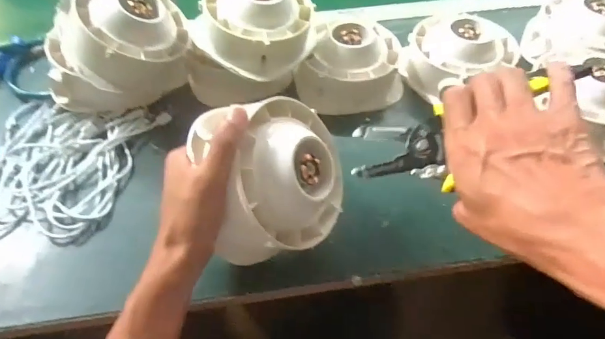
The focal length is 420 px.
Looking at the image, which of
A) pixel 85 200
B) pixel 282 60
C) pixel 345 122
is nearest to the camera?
pixel 85 200

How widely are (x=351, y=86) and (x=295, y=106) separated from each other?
169 millimetres

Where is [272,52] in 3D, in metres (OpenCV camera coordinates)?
(-0.035, -0.137, 0.485)

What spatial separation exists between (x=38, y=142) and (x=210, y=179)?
0.332 meters

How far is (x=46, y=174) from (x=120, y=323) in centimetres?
26.4

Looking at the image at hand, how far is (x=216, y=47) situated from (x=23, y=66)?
30.5cm

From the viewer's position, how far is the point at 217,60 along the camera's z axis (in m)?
0.485

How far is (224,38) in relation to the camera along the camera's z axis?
488mm

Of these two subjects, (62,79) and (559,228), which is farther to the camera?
(62,79)

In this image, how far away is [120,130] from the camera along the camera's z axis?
49.6 cm

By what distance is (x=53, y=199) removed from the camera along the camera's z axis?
0.435 m

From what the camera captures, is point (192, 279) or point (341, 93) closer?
point (192, 279)

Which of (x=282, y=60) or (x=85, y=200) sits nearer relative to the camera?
(x=85, y=200)

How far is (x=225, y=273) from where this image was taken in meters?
0.419

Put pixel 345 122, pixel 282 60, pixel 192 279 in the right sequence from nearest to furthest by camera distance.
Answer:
pixel 192 279
pixel 282 60
pixel 345 122

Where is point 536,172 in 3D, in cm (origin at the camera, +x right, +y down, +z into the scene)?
(13.0, 0.2, 24.3)

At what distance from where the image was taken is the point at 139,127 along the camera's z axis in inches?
19.72

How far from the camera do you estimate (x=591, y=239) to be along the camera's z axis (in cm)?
21.9

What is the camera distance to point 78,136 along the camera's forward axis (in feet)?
1.577

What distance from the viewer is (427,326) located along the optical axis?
3.214ft

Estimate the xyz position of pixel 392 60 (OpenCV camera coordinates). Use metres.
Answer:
(0.113, -0.139, 0.534)

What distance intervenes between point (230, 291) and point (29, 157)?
295 millimetres

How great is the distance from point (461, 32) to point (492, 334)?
28.83 inches
